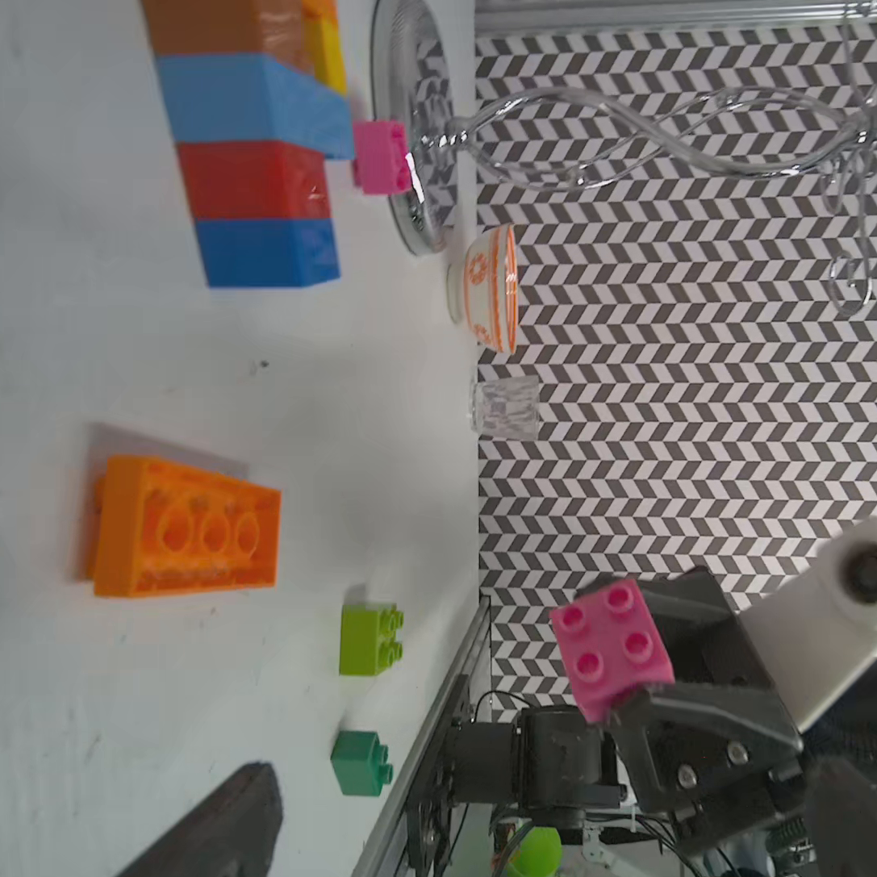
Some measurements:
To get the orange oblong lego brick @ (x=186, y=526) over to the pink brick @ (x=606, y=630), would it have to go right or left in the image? Right
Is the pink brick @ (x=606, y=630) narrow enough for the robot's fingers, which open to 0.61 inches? Nope
